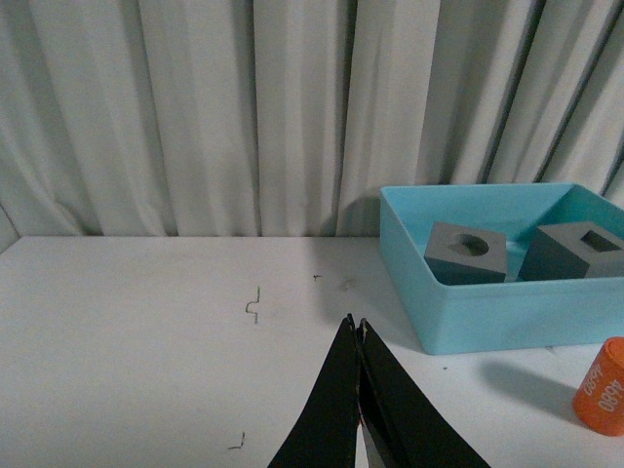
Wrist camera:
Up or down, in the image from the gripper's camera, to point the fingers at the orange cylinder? Down, in the camera frame.
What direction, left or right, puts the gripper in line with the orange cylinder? Right for the orange cylinder.
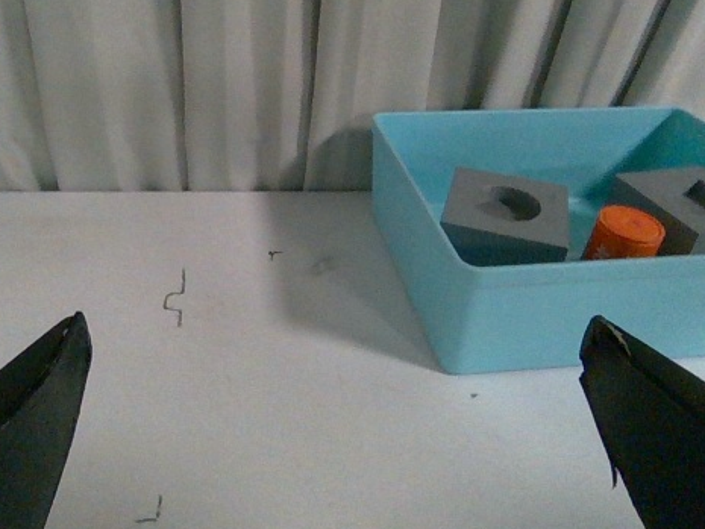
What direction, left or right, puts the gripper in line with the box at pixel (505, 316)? Right for the box at pixel (505, 316).
